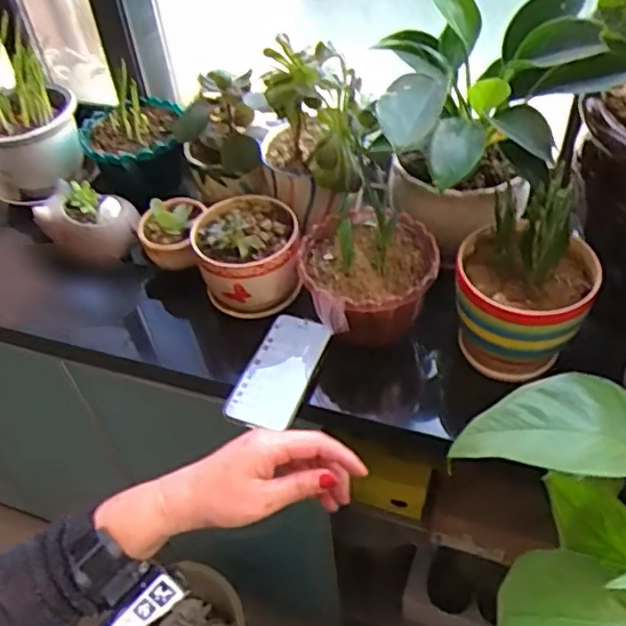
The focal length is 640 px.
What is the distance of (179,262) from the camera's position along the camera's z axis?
2.521 ft

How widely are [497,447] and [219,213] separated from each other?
18.83 inches

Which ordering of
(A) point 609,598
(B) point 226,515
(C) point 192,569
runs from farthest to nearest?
1. (C) point 192,569
2. (B) point 226,515
3. (A) point 609,598

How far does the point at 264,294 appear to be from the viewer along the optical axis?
0.731 meters

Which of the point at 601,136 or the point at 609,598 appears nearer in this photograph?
the point at 609,598

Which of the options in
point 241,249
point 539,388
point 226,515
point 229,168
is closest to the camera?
point 539,388

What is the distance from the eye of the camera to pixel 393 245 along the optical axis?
673 mm

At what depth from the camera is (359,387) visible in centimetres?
78.3

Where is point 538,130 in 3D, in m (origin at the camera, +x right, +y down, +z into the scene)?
(0.210, -0.169, 0.595)

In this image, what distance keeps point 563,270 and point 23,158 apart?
0.711m

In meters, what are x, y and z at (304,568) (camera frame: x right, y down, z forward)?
(-0.021, 0.626, 1.571)

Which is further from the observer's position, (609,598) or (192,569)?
(192,569)

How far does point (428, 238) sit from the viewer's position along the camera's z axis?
2.222ft

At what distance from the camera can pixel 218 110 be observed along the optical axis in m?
0.771

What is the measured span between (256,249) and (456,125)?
24.8 centimetres

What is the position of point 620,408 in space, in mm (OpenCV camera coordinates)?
(174, 54, 362)

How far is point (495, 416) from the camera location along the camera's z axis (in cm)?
38.1

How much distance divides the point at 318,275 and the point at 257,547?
1092mm

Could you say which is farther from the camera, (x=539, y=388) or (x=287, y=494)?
(x=287, y=494)

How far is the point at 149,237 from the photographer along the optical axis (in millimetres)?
781

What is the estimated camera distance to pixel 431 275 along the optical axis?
0.649 m

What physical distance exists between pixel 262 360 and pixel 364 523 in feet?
2.030

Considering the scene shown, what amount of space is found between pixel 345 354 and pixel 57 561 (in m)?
0.393
